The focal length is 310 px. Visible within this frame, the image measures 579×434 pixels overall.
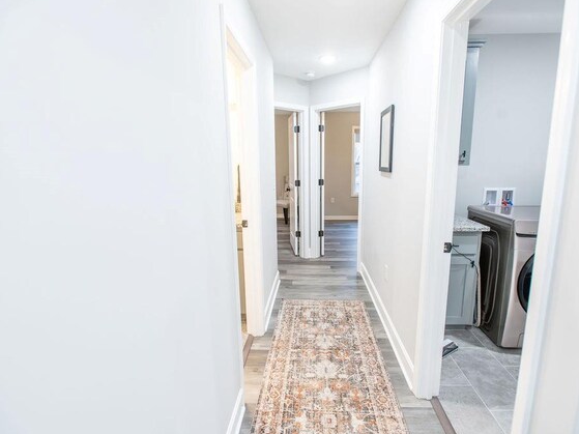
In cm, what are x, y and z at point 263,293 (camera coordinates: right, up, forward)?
(-21, -64, 261)

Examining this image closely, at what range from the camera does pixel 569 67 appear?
0.76 metres

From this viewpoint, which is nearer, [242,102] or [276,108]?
[242,102]

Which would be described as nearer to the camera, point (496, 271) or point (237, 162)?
point (496, 271)

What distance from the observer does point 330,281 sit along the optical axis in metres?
3.69

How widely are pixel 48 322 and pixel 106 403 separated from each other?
0.26m

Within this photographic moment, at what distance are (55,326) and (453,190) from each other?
1.70 metres

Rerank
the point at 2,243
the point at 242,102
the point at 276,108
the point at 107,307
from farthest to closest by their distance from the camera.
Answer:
the point at 276,108 → the point at 242,102 → the point at 107,307 → the point at 2,243

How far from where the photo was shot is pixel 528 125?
8.59 feet

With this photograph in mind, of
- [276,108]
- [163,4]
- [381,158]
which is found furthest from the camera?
[276,108]

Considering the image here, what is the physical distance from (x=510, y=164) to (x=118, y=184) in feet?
10.1

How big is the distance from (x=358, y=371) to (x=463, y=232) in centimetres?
128

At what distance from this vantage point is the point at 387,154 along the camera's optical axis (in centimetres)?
254

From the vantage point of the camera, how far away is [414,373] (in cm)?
186

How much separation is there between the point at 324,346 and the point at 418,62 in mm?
2057

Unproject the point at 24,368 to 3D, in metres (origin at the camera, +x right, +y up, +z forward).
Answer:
(-0.39, -0.22, 0.47)

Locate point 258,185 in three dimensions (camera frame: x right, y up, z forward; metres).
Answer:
(-0.24, 0.24, 2.44)

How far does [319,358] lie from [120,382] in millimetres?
1771

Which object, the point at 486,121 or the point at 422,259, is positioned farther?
the point at 486,121

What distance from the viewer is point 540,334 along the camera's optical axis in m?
0.87

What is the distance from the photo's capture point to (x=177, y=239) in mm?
983

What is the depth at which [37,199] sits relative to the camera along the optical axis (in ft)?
1.61

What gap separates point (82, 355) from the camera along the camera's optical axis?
0.58 meters
